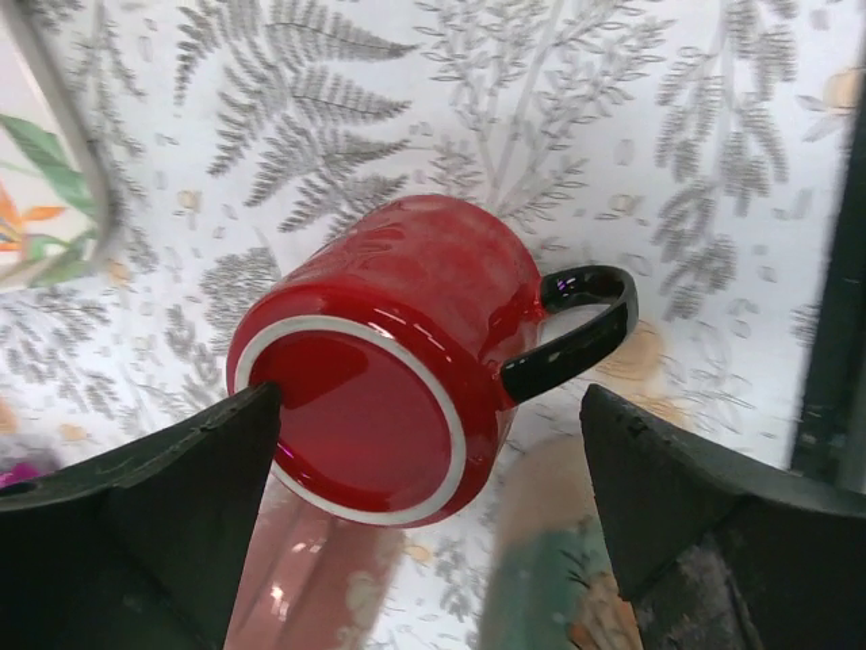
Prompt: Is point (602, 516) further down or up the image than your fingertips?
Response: Down.

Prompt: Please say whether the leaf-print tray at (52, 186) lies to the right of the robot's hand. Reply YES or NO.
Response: NO.

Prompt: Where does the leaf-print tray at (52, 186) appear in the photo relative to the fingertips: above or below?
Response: Above.

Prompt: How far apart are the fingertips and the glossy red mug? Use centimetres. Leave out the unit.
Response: 3.3

